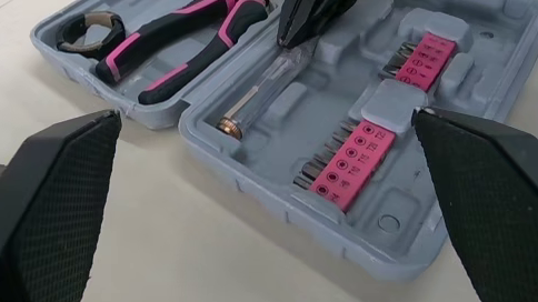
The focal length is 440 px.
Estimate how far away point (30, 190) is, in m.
0.063
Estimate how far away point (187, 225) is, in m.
0.189
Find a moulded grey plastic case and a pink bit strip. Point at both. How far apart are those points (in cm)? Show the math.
Moulded grey plastic case: at (392, 233), depth ≈ 16.8 cm
Pink bit strip: at (358, 159), depth ≈ 18.2 cm
Offset across the image ≈ 2.8 cm
Depth offset = 18.2 − 16.8 = 1.4 cm
Total distance = √(offset across the image² + depth offset²) = √(2.8² + 1.4²) = 3.1 cm
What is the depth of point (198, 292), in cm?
16.7
